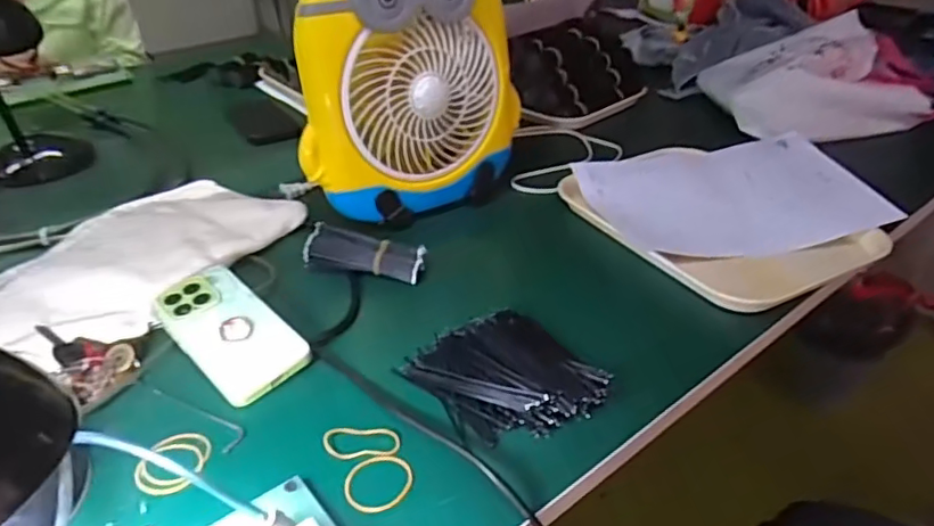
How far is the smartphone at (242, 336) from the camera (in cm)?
54.8
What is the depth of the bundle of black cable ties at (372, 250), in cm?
64.6
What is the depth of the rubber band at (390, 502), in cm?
43.3
